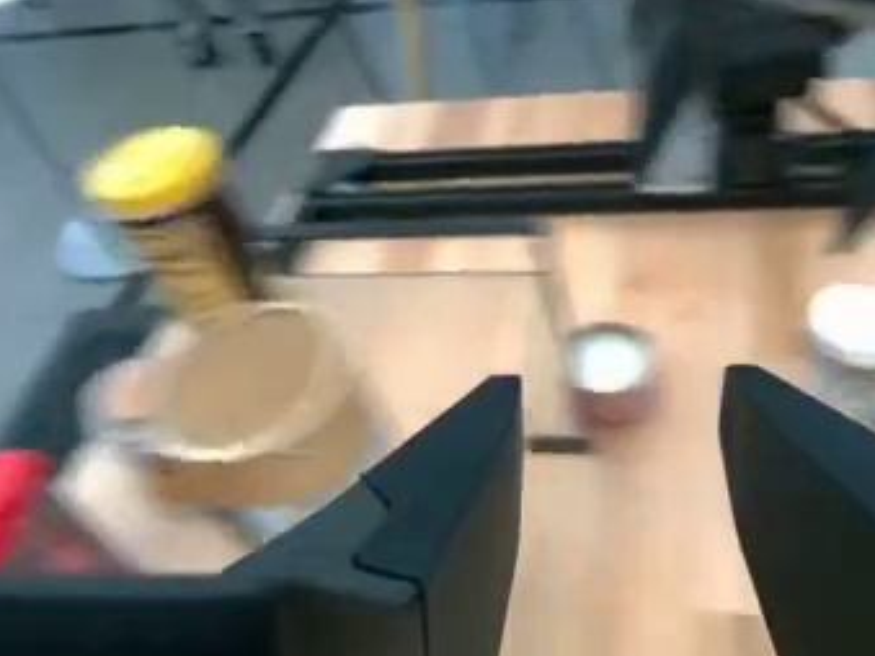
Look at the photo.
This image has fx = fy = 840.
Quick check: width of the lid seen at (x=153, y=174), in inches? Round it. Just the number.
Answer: 2
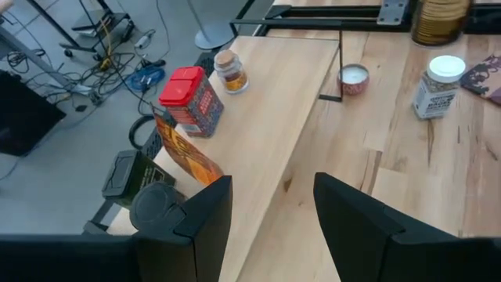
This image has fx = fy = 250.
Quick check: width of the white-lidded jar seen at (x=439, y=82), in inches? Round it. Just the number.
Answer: 2
